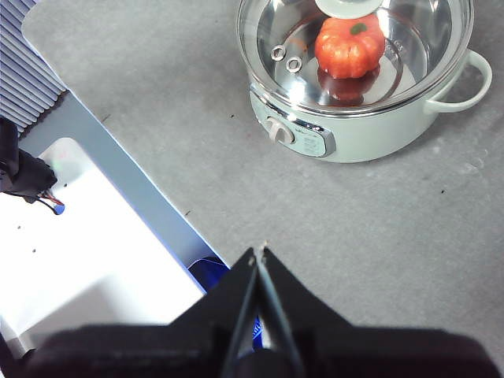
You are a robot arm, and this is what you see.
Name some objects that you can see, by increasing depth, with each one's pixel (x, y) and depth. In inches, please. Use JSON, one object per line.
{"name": "light green electric pot", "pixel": [299, 108], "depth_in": 14.1}
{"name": "red pumpkin", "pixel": [345, 49], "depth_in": 16.1}
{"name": "glass lid", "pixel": [306, 60], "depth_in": 19.6}
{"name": "blue plastic object", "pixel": [59, 209], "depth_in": 21.1}

